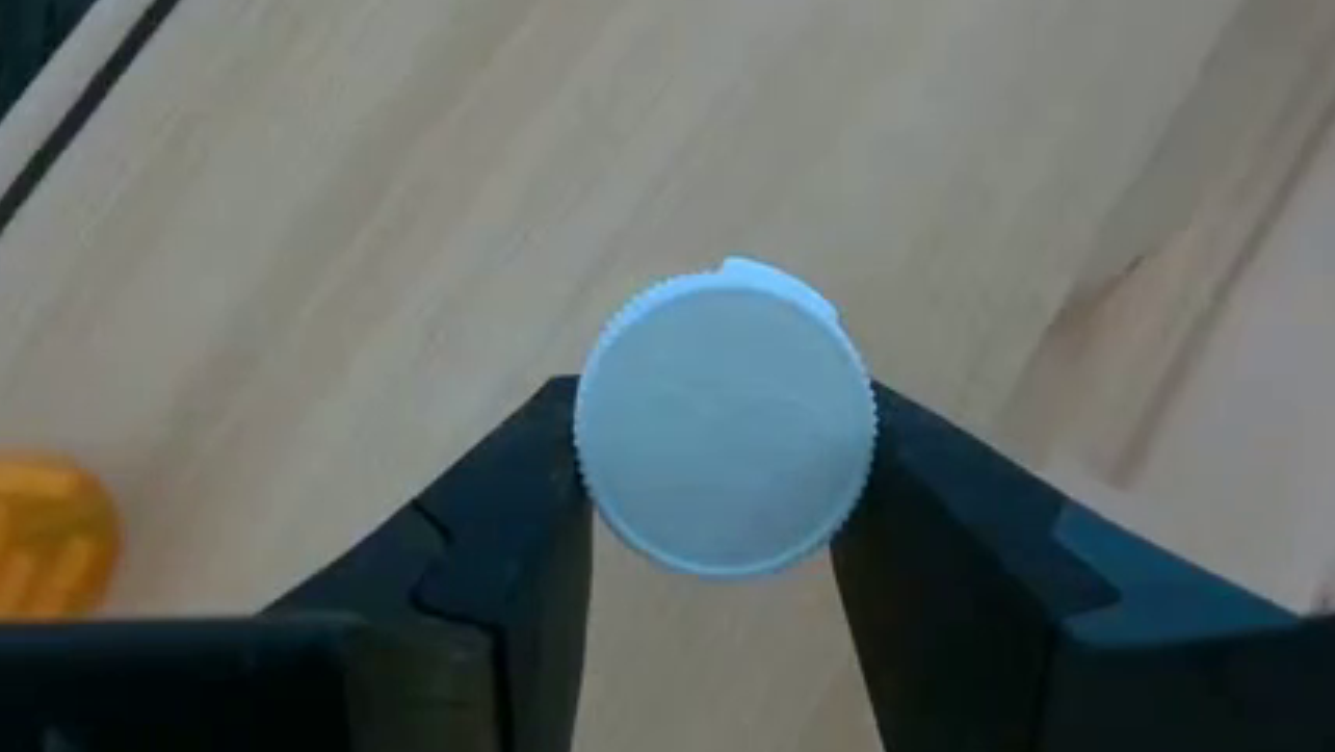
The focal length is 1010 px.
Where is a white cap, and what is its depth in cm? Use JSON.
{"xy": [728, 397], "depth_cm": 8.9}
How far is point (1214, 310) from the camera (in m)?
0.25
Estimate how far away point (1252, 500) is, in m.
0.24
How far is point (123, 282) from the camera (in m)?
0.21
